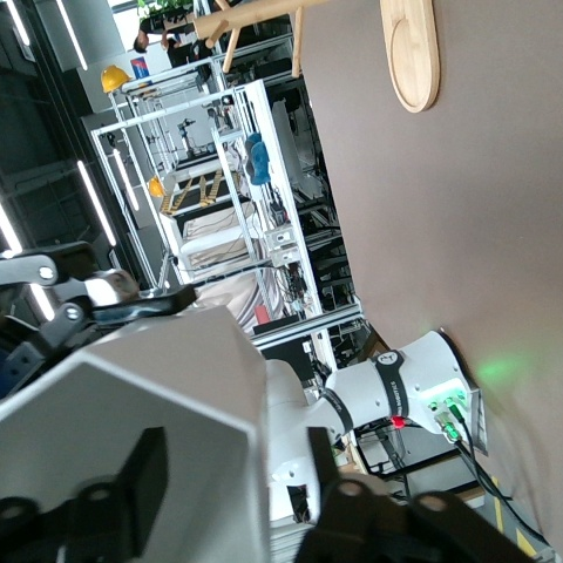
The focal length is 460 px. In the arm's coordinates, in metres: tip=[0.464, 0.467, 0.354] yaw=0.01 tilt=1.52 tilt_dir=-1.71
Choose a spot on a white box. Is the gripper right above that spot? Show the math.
White box: pixel (120, 399)
Spot straight below the gripper: (245, 445)
Offset right in the picture: about -0.028 m
Offset up in the picture: about -0.010 m (measured parallel to the ground, though from here the point appears above the landing spot)
Picture right, in the arm's axes = (cos(yaw), sin(yaw)) = (cos(0.01), sin(0.01)) = (1.000, 0.010)
Picture up, in the arm's axes = (-sin(yaw), cos(yaw)) = (-0.010, 1.000)
Move = offset right * picture right + offset up * picture up = -0.028 * (1.000, 0.010) + (-0.010) * (-0.010, 1.000) = (-0.028, -0.010) m
New position = tip + move = (0.464, 0.467) + (-0.028, -0.010) = (0.436, 0.457) m
Length of the move = sqrt((-0.028)^2 + (-0.010)^2) = 0.030 m
Lined up (within 0.02 m)? 0.030 >= 0.02, so no
